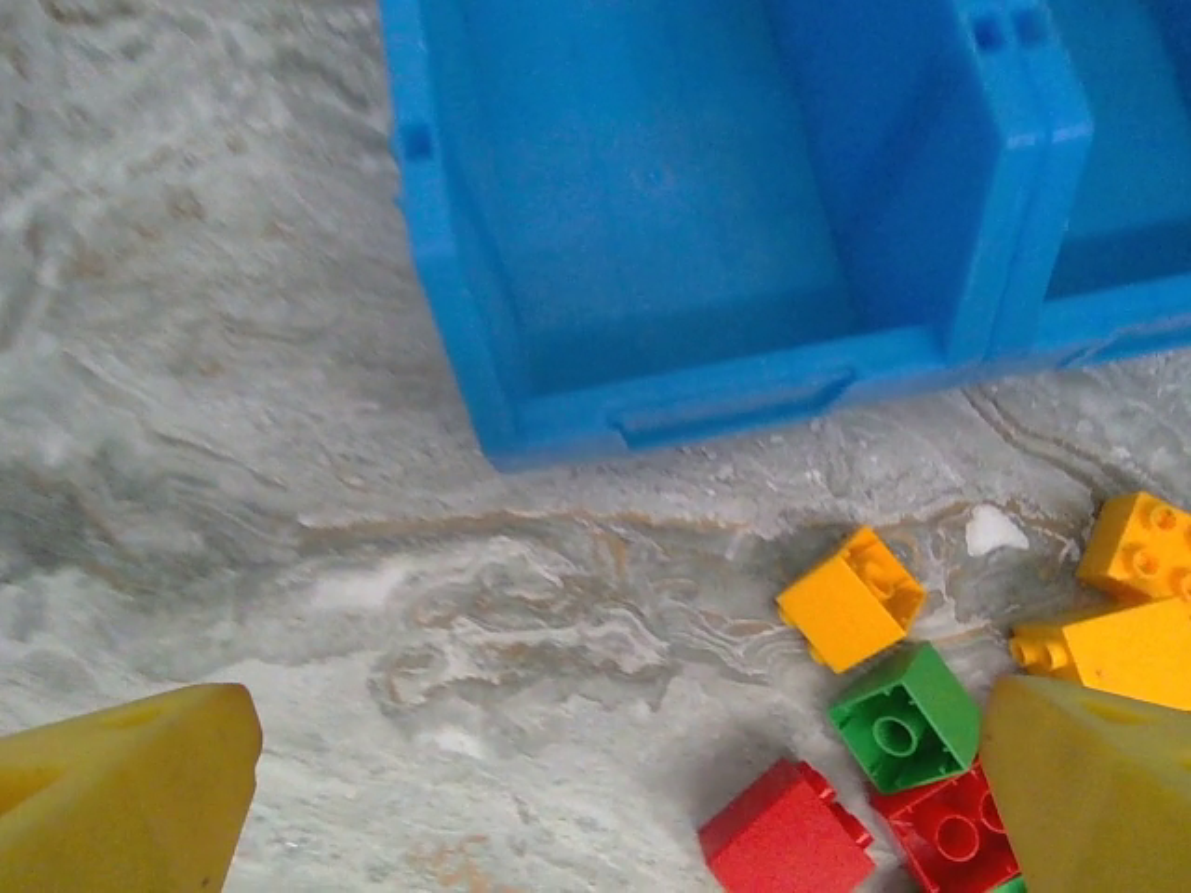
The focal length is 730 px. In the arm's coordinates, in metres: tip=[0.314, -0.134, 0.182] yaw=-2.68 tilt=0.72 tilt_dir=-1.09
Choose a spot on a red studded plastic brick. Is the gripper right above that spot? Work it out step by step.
Red studded plastic brick: at (784, 838)
Going straight down, the gripper lands at: (626, 680)
Gap right in the image ≈ 0.045 m
Gap up in the image ≈ -0.044 m
Image right, in the arm's axes = (cos(yaw), sin(yaw)) = (cos(-2.68), sin(-2.68)) = (-0.895, -0.445)
Image up, in the arm's axes = (-sin(yaw), cos(yaw)) = (0.445, -0.895)
Move = gap right × image right + gap up × image up = 0.045 × (-0.895, -0.445) + (-0.044) × (0.445, -0.895) = (-0.060, 0.019) m
New position = tip + move = (0.314, -0.134) + (-0.060, 0.019) = (0.254, -0.115) m
Distance to move = √((-0.060)² + 0.019²) = 0.063 m
Lined up (within 0.02 m)? 0.063 ≥ 0.02, so no
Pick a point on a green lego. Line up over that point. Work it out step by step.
Green lego: at (907, 720)
Going straight down, the gripper lands at: (626, 680)
Gap right in the image ≈ 0.087 m
Gap up in the image ≈ -0.012 m
Image right, in the arm's axes = (cos(yaw), sin(yaw)) = (cos(-2.68), sin(-2.68)) = (-0.895, -0.445)
Image up, in the arm's axes = (-sin(yaw), cos(yaw)) = (0.445, -0.895)
Move = gap right × image right + gap up × image up = 0.087 × (-0.895, -0.445) + (-0.012) × (0.445, -0.895) = (-0.083, -0.028) m
New position = tip + move = (0.314, -0.134) + (-0.083, -0.028) = (0.231, -0.162) m
Distance to move = √((-0.083)² + (-0.028)²) = 0.088 m
Lined up before the move (within 0.02 m)? 0.088 ≥ 0.02, so no
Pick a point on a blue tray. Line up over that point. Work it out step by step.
Blue tray: at (700, 218)
Going straight down, the gripper lands at: (626, 680)
Gap right in the image ≈ 0.032 m
Gap up in the image ≈ 0.174 m
Image right, in the arm's axes = (cos(yaw), sin(yaw)) = (cos(-2.68), sin(-2.68)) = (-0.895, -0.445)
Image up, in the arm's axes = (-sin(yaw), cos(yaw)) = (0.445, -0.895)
Move = gap right × image right + gap up × image up = 0.032 × (-0.895, -0.445) + 0.174 × (0.445, -0.895) = (0.049, -0.170) m
New position = tip + move = (0.314, -0.134) + (0.049, -0.170) = (0.363, -0.304) m
Distance to move = √(0.049² + (-0.170)²) = 0.177 m
Lined up before the move (within 0.02 m)? 0.177 ≥ 0.02, so no
